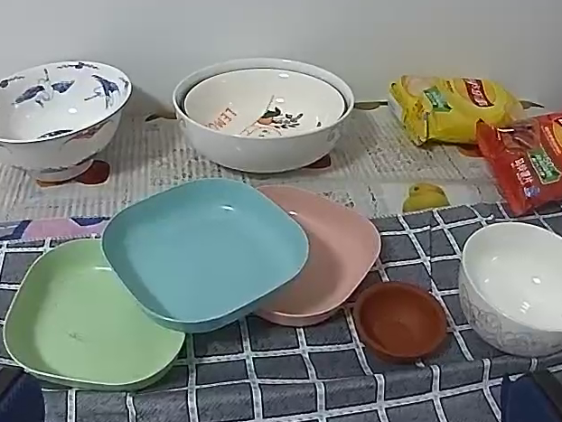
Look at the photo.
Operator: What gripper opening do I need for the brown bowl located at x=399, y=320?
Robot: 0.072 meters
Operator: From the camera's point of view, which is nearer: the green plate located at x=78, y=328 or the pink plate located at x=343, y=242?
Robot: the green plate
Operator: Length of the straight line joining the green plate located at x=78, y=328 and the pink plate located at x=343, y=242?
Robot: 0.239 meters
